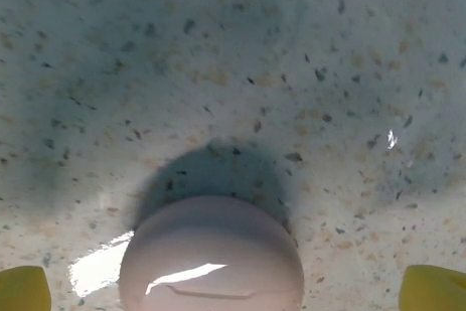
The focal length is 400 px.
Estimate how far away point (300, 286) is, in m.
0.100
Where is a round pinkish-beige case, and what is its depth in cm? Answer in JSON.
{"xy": [212, 272], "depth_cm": 9.6}
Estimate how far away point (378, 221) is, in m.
0.113
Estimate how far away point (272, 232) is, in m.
0.097
